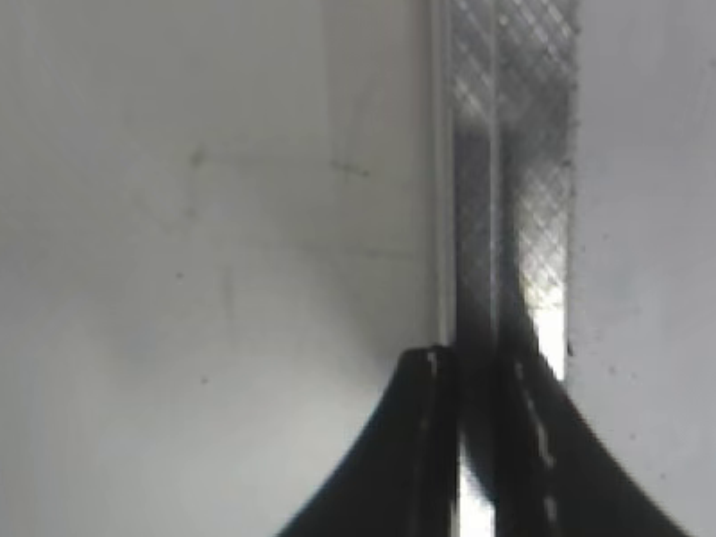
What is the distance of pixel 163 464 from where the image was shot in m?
0.122

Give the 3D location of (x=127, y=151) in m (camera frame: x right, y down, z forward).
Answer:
(-0.027, -0.014, 0.106)

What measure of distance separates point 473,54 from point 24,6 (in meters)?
0.050

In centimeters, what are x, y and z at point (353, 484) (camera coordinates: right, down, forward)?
(0.0, 2.0, 8.7)

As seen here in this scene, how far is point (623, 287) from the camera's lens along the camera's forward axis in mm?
110

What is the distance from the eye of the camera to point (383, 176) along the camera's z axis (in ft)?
0.355

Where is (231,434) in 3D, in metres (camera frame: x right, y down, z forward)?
(-0.016, 0.021, 0.120)

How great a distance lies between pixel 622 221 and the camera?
107 mm

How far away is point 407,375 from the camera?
11.0 centimetres

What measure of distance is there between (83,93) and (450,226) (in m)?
0.046

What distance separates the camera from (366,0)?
100mm

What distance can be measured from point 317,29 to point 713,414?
2.84 inches

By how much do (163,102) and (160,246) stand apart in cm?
1.8

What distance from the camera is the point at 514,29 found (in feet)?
0.325

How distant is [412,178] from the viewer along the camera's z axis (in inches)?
4.24

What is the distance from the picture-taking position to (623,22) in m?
0.098
